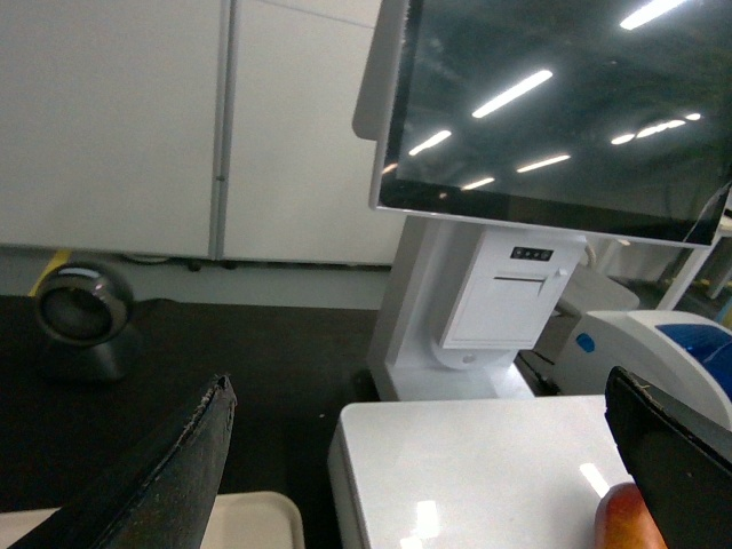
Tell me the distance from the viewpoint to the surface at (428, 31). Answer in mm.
roughly 318 millimeters
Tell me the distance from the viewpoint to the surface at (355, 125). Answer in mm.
roughly 414 millimeters
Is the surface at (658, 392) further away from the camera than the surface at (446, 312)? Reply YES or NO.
NO
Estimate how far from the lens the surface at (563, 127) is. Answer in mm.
roughly 382 millimeters
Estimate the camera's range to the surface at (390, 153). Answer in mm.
roughly 341 millimeters
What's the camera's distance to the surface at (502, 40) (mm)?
roughly 336 millimeters
